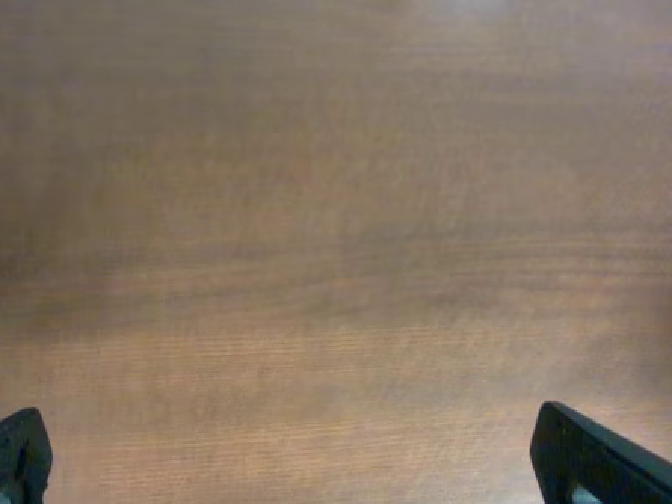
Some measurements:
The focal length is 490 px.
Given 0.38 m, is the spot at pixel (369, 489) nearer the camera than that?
yes

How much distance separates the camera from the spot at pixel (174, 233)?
The depth is 26.6 cm.

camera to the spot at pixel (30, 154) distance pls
Close to 26.9 cm.

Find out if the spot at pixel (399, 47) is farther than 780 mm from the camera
no

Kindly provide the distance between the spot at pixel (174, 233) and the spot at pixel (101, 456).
Best guess: 11.8 cm.

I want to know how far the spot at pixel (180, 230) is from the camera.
The spot at pixel (180, 230) sits about 26.7 cm away.

